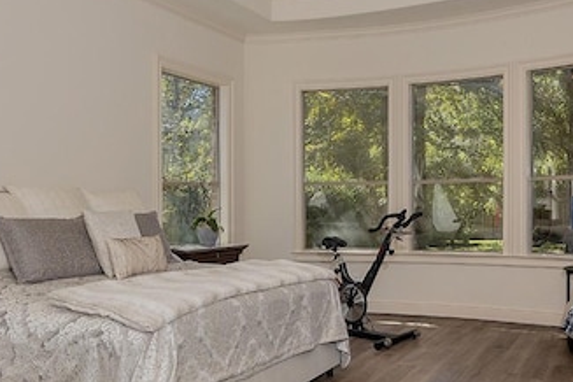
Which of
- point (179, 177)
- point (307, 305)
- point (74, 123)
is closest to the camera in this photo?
point (307, 305)

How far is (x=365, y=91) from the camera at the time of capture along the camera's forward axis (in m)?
6.97

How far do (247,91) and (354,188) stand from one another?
1505 millimetres

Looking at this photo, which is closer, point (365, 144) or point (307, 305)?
point (307, 305)

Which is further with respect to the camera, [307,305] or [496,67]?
[496,67]

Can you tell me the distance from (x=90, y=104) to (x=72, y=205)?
3.45 feet

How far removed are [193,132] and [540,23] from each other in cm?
323

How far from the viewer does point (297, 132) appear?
7.06 meters

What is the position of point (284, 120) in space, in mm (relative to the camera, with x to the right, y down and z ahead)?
(-29, -733, 7098)

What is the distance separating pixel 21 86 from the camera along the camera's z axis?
4.32 metres

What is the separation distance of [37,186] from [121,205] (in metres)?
0.57

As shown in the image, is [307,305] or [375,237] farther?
[375,237]

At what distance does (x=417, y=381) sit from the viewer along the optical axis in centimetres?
429

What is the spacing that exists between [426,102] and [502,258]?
1639 mm

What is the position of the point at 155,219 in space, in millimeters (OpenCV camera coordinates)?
(-894, 196, 4548)

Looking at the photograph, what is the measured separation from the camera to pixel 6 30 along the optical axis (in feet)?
13.8

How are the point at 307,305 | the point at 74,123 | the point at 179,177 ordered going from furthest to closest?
1. the point at 179,177
2. the point at 74,123
3. the point at 307,305

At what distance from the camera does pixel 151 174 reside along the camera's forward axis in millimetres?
5565

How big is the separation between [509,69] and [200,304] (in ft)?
14.8

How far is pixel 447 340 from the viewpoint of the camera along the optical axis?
551cm

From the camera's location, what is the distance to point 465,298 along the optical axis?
6.50 metres

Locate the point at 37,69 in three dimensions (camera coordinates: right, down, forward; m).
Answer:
(-1.67, -0.82, 4.45)

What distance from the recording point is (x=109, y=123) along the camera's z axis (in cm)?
512
